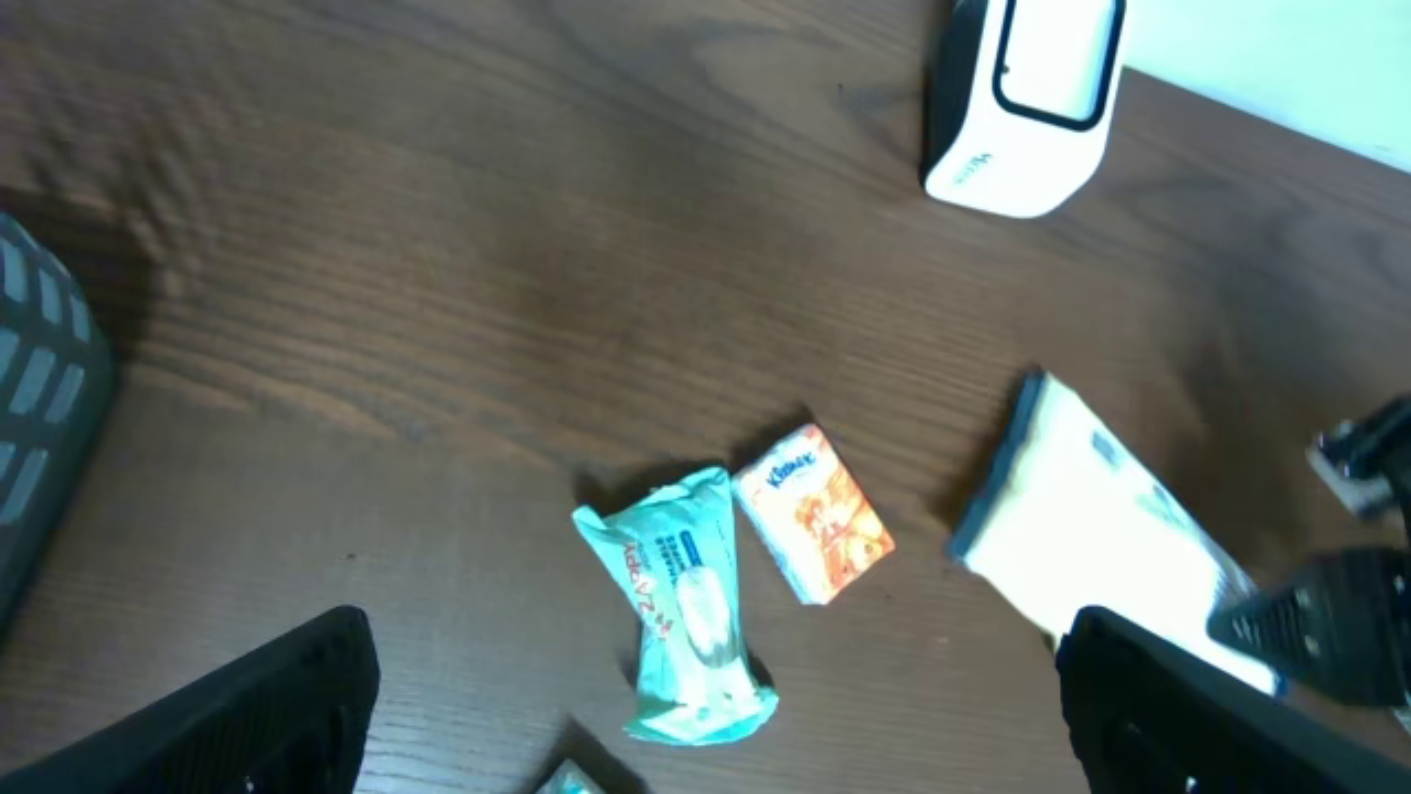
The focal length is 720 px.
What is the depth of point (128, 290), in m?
0.31
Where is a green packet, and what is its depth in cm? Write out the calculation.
Position in the image: (664, 543)
Edge pixels: (650, 494), (712, 742)
Size in the image = √((712 − 650)² + (742 − 494)²) = 256 px
True size ≈ 10.9 cm
Distance = focal length × true size / size in the image = 720 × 10.9 / 256 = 30.7 cm
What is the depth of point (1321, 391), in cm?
49.2
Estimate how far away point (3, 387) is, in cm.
21.7
